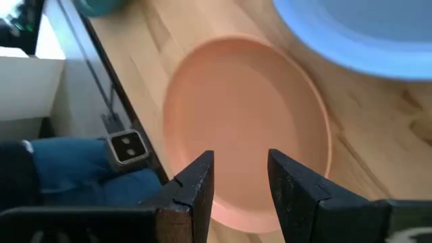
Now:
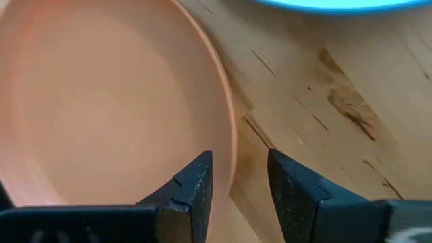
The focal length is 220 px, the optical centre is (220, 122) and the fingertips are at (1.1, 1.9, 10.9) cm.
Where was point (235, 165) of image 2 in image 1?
[328, 170]
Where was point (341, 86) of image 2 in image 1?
[420, 117]
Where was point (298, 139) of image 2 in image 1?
[381, 155]
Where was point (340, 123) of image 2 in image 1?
[419, 146]
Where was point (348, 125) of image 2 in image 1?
[427, 148]
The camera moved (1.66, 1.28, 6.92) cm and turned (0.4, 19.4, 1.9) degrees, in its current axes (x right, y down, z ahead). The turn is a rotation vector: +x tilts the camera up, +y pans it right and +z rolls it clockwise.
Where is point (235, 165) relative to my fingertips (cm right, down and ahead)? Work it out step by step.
Match in image 1: (328, 170)
Lens distortion: small, but the shift is too small to rely on once the turn is undone
Estimated depth ≈ 12.8 cm
Right of the camera = (x - centre x) * depth / focal length = (235 - 220) * 12.8 / 220 = 0.9 cm
Down from the camera = (y - centre y) * depth / focal length = (165 - 122) * 12.8 / 220 = 2.5 cm
Offset = (right, down, depth) - fingertips = (0.9, 2.5, 12.8) - (1.1, 1.9, 10.9) = (-0.2, 0.6, 1.9) cm
Would closing now pinch that exact spot? no
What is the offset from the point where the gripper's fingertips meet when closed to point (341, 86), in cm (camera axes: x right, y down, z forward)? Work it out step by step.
Match in image 1: (420, 117)
Lens distortion: small
With the camera's turn undone = (420, 117) rotated by (-0.4, -19.4, -1.9) degrees = (313, 115)
Parallax in y = 115 - 86 = 29 px
Pixels from centre = 115 - 122 = -7 px
Depth = (focal length * move down - pixels from centre * move ahead) / parallax = (220 * 1.28 - (-7) * 6.92) / 29 = (281.6 - (-48.44)) / 29 = 330.04 / 29 = 11.4 cm
Right of the camera = (x - centre x) * depth / focal length = (341 - 220) * 11.4 / 220 = 6.3 cm
Down from the camera = (y - centre y) * depth / focal length = (86 - 122) * 11.4 / 220 = -1.9 cm
Offset = (right, down, depth) - fingertips = (6.3, -1.9, 11.4) - (1.1, 1.9, 10.9) = (5.2, -3.8, 0.5) cm
Would closing now pinch that exact spot? no
